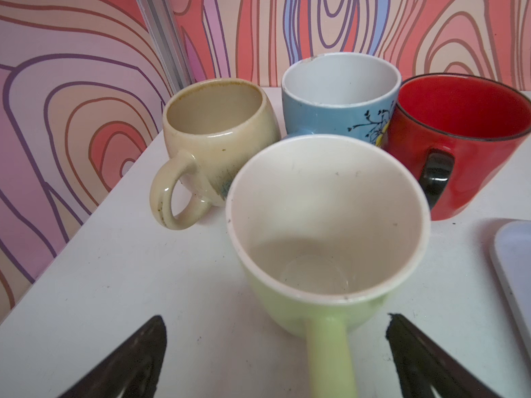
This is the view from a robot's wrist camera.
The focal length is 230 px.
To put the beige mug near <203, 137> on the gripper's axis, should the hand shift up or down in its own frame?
up

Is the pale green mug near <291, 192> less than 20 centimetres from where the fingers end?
Yes.

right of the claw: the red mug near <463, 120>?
Yes.

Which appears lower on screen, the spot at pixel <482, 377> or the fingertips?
The spot at pixel <482, 377>.

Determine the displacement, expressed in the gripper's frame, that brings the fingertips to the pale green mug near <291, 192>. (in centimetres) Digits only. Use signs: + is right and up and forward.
[1.0, 3.1, 6.1]

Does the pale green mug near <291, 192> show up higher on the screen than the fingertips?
Yes.

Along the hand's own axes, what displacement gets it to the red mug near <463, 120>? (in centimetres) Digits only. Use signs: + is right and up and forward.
[16.4, 5.7, 14.1]

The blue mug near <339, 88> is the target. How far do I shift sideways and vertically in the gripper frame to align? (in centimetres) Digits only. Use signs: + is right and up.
[5.6, 8.0]

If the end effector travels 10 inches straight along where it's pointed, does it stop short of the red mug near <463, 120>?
No.

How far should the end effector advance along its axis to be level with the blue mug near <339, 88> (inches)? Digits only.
6.0

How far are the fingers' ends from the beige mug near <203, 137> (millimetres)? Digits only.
121

